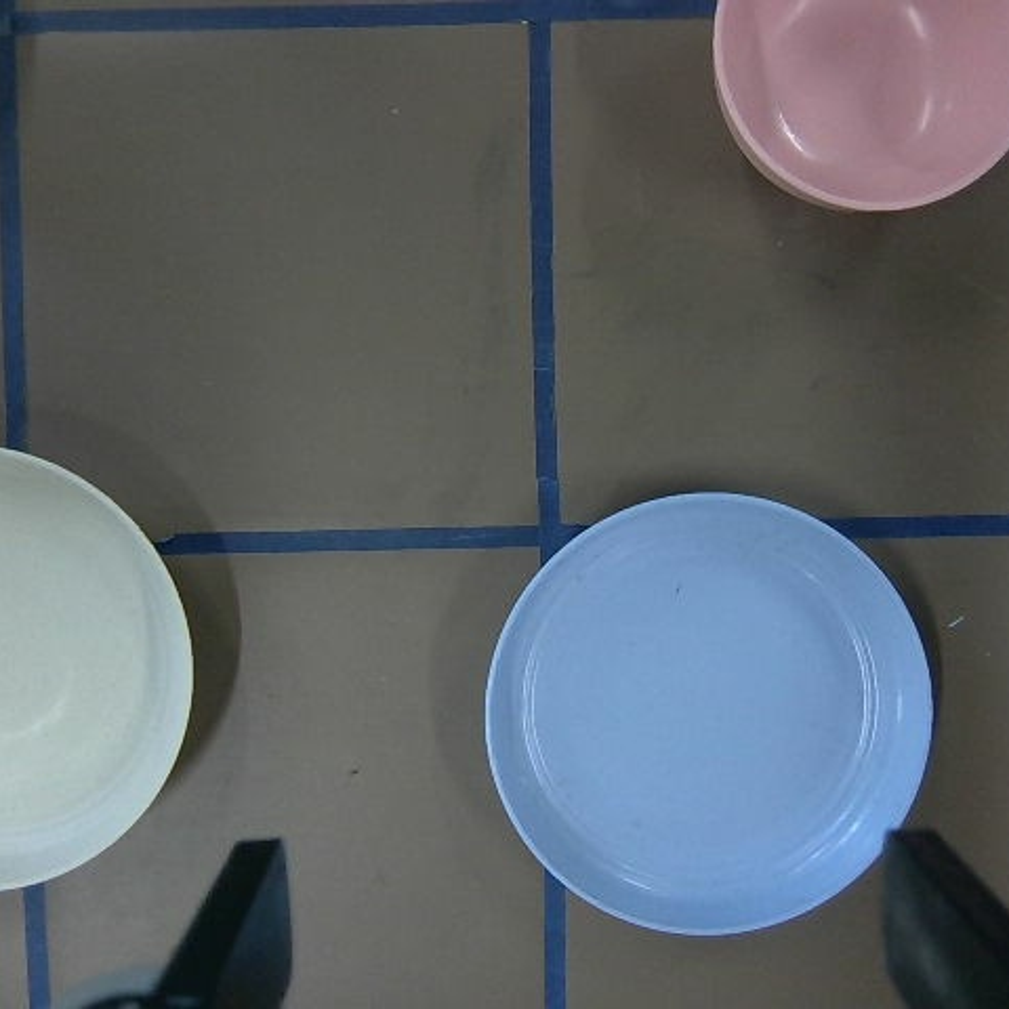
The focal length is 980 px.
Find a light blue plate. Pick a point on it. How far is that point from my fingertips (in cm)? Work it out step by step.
Where the fingertips would meet: pixel (578, 856), depth ≈ 16.0 cm
Light blue plate: pixel (709, 703), depth ≈ 45.8 cm
Forward = object depth - fingertip depth = 45.8 - 16.0 = 29.8 cm
Right of the fingertips ≈ 8.3 cm
Down from the fingertips ≈ 3.5 cm
Total distance = √(forward² + right² + down²) = √(29.8² + 8.3² + 3.5²) = 31.1 cm
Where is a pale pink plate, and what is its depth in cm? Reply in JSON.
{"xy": [865, 104], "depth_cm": 44.0}
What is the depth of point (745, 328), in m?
0.453
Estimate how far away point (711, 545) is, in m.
0.448
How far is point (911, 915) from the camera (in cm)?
13.6
